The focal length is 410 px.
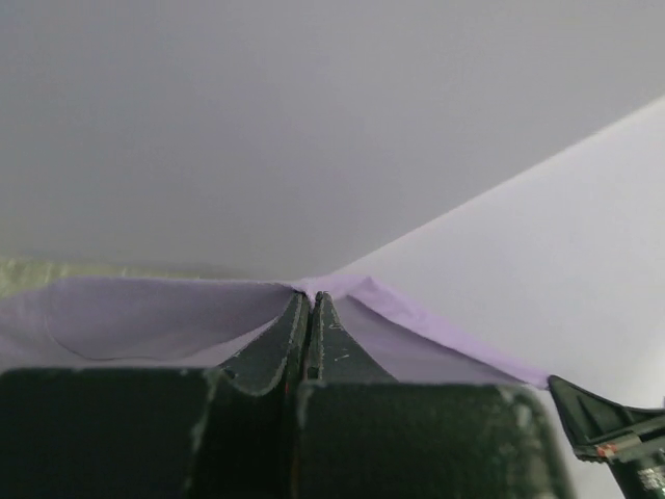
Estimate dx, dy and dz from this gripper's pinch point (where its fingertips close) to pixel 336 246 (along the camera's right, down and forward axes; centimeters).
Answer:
(1.7, -2.9, 74.5)

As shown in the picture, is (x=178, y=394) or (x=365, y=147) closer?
(x=178, y=394)

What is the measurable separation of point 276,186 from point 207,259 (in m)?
0.23

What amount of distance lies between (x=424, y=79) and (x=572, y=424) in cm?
44.3

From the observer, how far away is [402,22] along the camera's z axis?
15.61 inches

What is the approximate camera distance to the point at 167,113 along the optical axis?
0.41 metres

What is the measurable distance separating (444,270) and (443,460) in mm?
903

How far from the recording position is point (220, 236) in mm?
687

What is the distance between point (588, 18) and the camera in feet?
1.54

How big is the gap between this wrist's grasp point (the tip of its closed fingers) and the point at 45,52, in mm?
329

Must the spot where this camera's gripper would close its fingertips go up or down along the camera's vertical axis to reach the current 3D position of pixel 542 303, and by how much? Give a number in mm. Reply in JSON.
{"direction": "down", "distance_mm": 81}

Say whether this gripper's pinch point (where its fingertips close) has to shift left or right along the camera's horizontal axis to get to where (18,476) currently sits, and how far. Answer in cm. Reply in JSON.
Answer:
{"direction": "left", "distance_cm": 1.7}

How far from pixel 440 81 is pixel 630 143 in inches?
19.21

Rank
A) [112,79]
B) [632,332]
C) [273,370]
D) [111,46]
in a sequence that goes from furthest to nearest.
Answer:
[632,332], [112,79], [111,46], [273,370]

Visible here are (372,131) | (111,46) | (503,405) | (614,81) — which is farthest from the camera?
(614,81)

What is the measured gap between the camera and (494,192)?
864 millimetres

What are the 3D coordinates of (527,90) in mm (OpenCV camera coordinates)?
(280, -230, 574)

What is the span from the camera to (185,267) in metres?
0.75

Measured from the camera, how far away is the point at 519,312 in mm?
807

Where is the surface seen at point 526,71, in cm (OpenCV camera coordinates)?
(25.6, -23.8, 52.9)

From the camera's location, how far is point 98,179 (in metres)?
0.47

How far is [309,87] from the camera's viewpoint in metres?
0.44

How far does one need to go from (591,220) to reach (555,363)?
278 millimetres

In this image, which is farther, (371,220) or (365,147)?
(371,220)

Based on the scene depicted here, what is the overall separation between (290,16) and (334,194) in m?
0.34

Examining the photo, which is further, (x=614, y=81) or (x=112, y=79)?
(x=614, y=81)

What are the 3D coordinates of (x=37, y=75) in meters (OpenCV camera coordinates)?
(-0.243, -0.146, 0.333)
